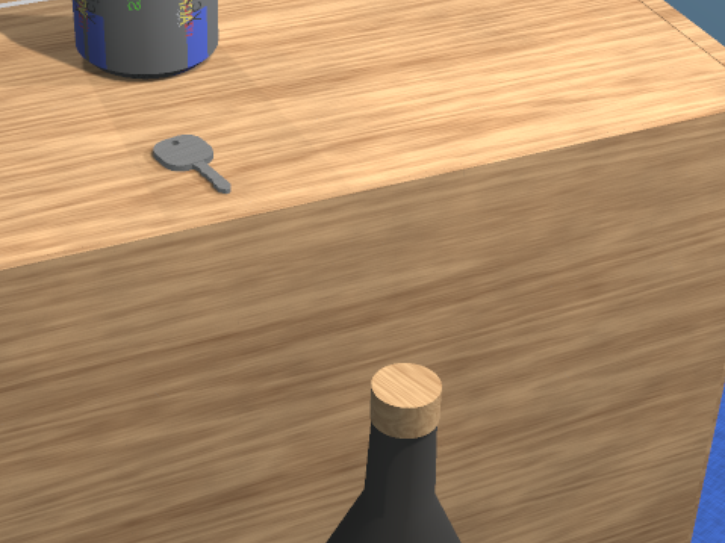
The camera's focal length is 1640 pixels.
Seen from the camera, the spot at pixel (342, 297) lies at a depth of 80 cm.
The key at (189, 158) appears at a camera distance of 78 cm.
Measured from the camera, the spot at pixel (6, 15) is 90 cm away.
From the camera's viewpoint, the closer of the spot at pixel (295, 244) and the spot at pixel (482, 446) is the spot at pixel (295, 244).
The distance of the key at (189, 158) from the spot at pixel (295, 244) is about 7 cm.
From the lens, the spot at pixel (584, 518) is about 97 cm away.
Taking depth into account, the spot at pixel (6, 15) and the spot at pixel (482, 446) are 35 cm apart.
